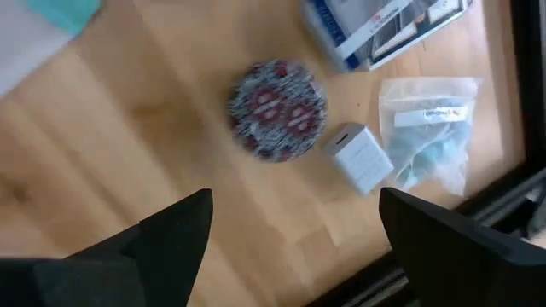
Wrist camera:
Give the end-effector-frame move to the label at column 446, row 114, all three parts. Give it in millimeters. Answer in JSON. Use signs: + is right and up and forward. -> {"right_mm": 137, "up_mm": 5, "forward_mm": 136}
Distance and direction, both horizontal and vertical, from the gripper's aim to the round patterned disc at column 277, row 103? Give it in millimeters. Answer in JSON. Use signs: + is right and up. -> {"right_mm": -8, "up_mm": 27}
How much approach distance remains between the fingertips and the round patterned disc at column 277, row 103? Give it in millimeters. Answer in JSON. -> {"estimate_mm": 66}
